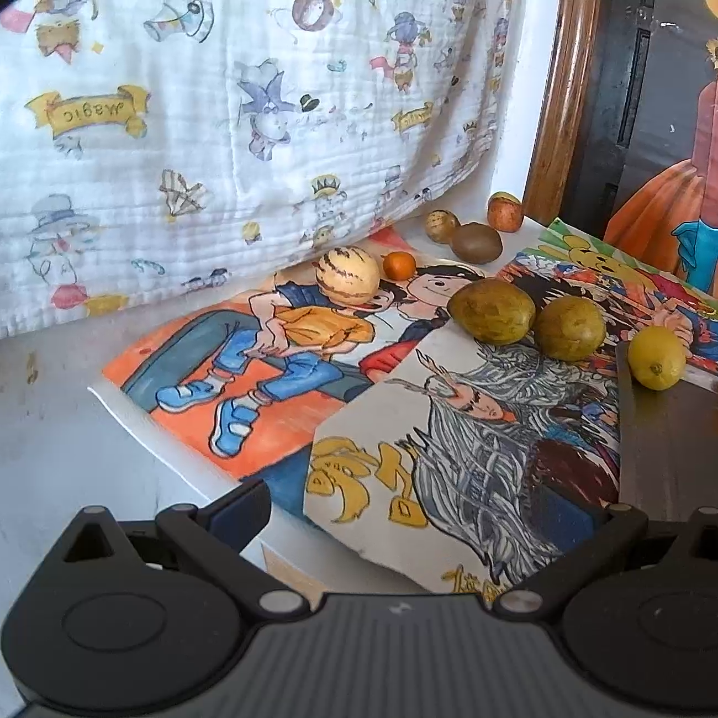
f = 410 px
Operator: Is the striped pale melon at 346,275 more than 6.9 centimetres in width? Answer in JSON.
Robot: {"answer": false}
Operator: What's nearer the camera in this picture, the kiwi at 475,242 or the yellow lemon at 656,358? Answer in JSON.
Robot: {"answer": "yellow lemon"}
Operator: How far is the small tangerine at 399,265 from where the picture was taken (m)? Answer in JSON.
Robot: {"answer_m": 0.392}
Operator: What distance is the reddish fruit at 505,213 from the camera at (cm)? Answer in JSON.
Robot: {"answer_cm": 62.2}
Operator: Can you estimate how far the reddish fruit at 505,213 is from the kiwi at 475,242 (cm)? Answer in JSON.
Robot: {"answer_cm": 21.2}
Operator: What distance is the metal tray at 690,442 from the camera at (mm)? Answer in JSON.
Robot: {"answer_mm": 257}
